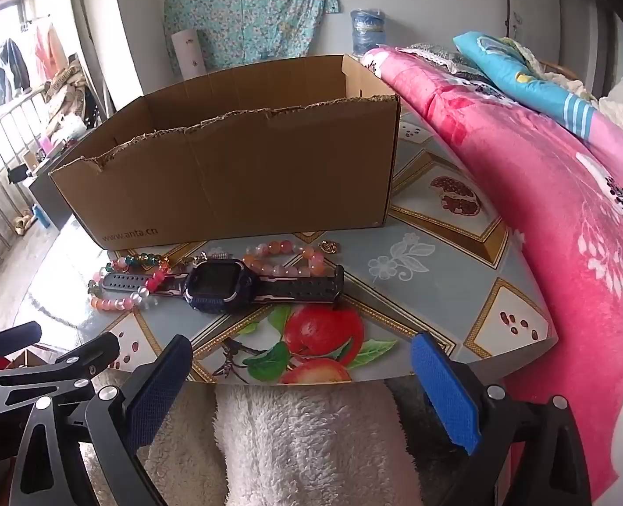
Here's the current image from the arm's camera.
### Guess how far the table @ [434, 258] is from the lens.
7.8 inches

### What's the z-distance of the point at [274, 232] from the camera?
8.9 inches

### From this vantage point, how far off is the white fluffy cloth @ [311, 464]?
4.8 inches

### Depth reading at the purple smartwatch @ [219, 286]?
7.1 inches

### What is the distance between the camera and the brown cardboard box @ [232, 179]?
7.2 inches

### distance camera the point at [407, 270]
7.6 inches

